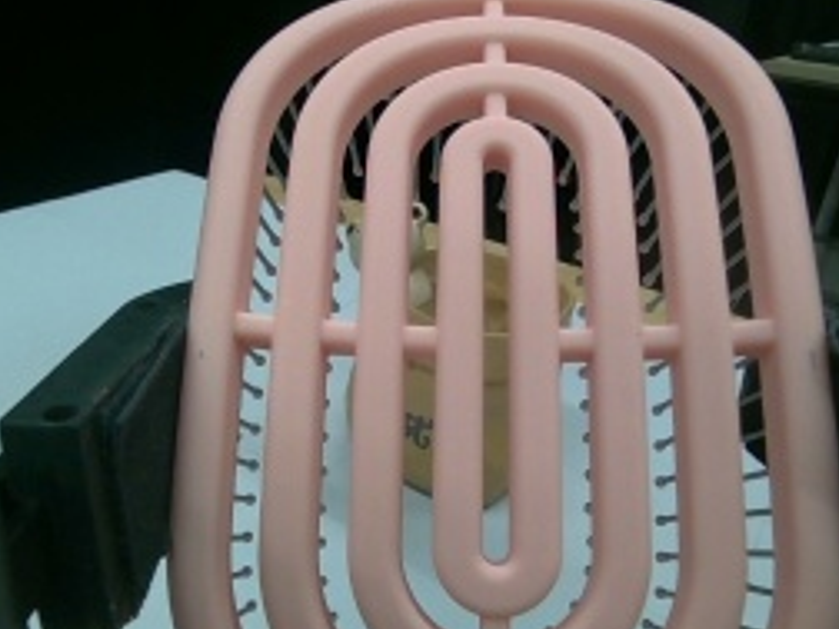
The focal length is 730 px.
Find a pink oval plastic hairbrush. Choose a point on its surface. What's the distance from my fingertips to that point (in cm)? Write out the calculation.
Where the fingertips would meet: at (481, 348), depth: about 11.2 cm
Pink oval plastic hairbrush: at (564, 78), depth: about 8.4 cm
Ahead = object depth - fingertip depth = 8.4 - 11.2 = -2.8 cm
Right of the fingertips: about 0.7 cm
Down from the fingertips: about -3.3 cm
Straight-line distance = sqrt(ahead^2 + right^2 + down^2) = sqrt((-2.8)^2 + 0.7^2 + (-3.3)^2) = 4.4 cm
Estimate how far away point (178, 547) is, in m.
0.074
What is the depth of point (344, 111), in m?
0.085
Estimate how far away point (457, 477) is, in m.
0.073
